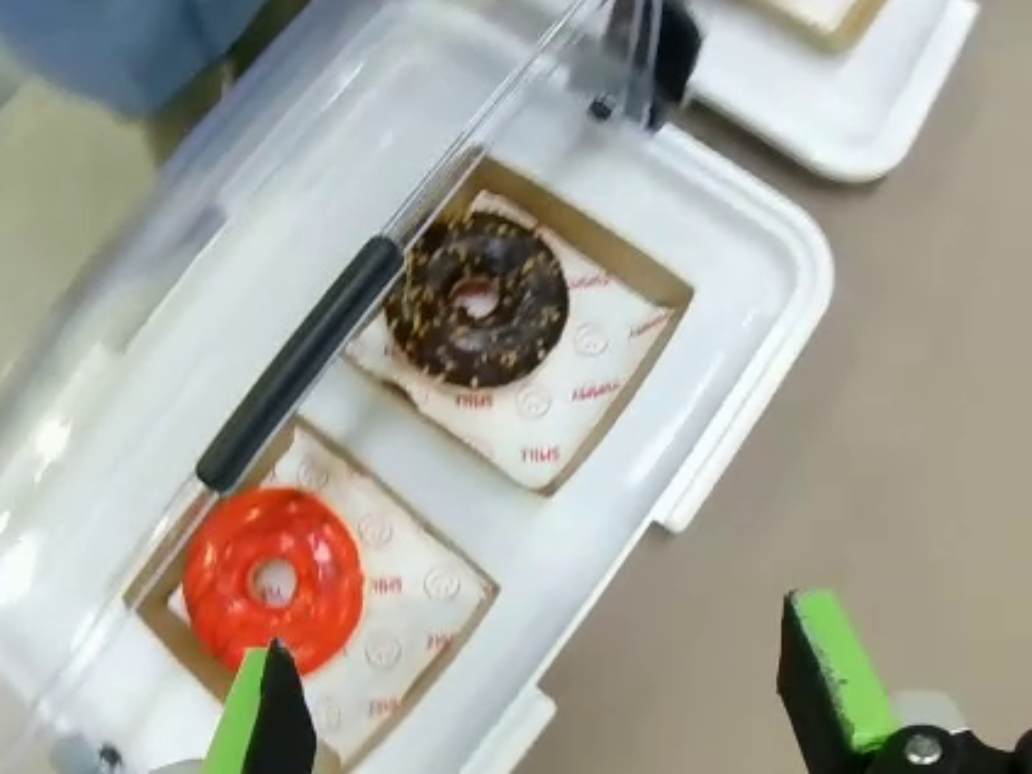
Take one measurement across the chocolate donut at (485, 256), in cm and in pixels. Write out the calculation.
Actual size: about 9.1 cm
Edge pixels: (441, 380), (520, 224)
Size in pixels = sqrt((520 - 441)^2 + (380 - 224)^2) = 175 px
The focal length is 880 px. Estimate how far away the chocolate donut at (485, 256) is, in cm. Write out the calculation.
Distance from the camera = focal length * actual size / size in pixels = 880 * 9.1 / 175 = 45.8 cm
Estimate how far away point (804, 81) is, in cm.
48.0
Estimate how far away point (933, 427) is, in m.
0.437
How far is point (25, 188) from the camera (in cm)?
147.2
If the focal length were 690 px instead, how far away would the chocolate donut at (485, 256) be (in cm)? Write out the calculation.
Distance from the camera = focal length * actual size / size in pixels = 690 * 9.1 / 175 = 35.9 cm
